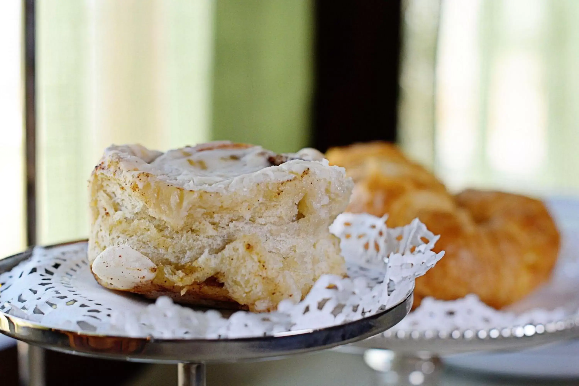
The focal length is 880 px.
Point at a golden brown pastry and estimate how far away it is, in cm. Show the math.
Position in the image: (462, 222)
Edges: (328, 151), (547, 278)
Size in the image = sqrt((547 - 328)**2 + (278 - 151)**2) = 253 px
Actual size ~ 12.0 cm
Distance = focal length * actual size / size in the image = 880 * 12.0 / 253 = 41.7 cm
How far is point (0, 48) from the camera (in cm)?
33.9
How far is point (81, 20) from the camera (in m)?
0.395
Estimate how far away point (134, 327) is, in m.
0.189
